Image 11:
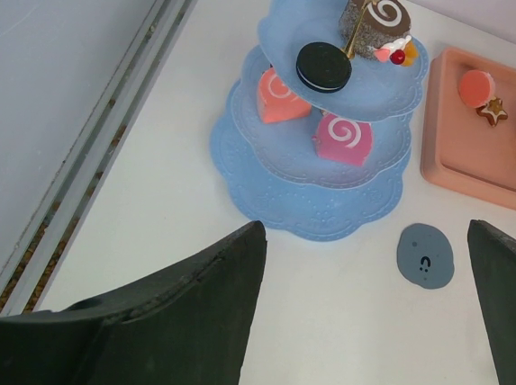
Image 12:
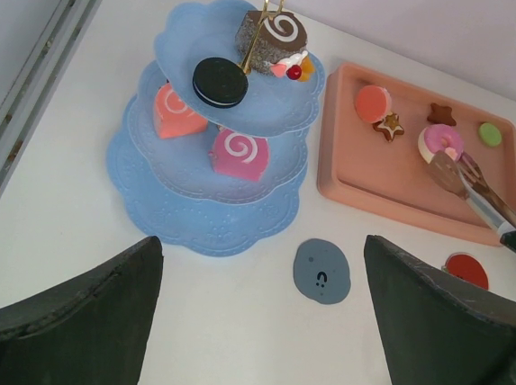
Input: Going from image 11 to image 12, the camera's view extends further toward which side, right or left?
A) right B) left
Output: A)
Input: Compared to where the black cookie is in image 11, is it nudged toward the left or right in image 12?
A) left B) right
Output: A)
